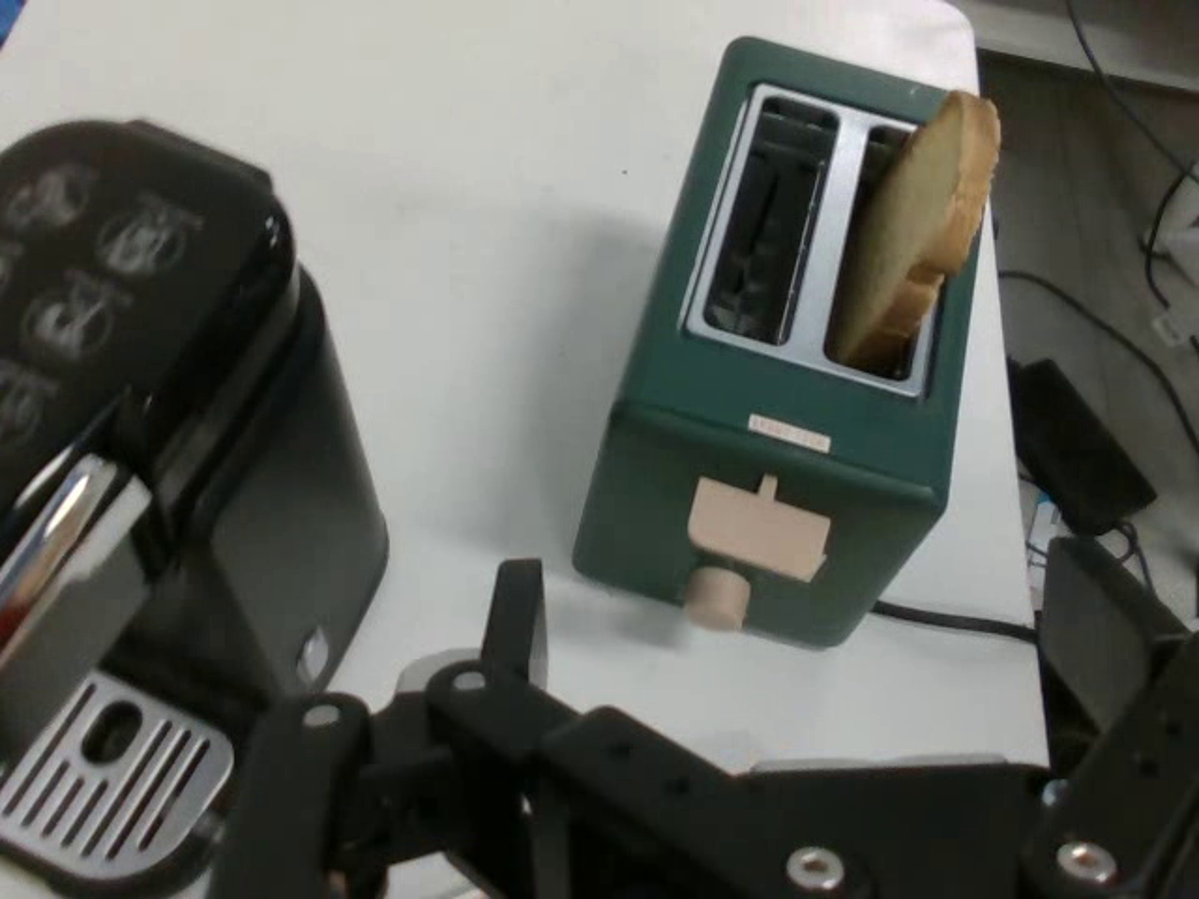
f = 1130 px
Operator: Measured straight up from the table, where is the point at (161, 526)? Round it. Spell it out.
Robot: Twenty-one centimetres.
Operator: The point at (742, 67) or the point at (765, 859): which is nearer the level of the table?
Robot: The point at (742, 67).
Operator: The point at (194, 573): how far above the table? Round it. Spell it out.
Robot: Seventeen centimetres.
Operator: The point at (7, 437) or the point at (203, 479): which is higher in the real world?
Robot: The point at (7, 437).
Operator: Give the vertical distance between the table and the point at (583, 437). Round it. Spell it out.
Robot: Zero centimetres.
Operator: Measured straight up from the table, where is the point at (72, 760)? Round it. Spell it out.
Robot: Two centimetres.
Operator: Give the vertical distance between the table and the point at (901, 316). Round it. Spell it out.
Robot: Sixteen centimetres.
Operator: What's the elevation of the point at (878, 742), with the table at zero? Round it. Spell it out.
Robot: Zero centimetres.
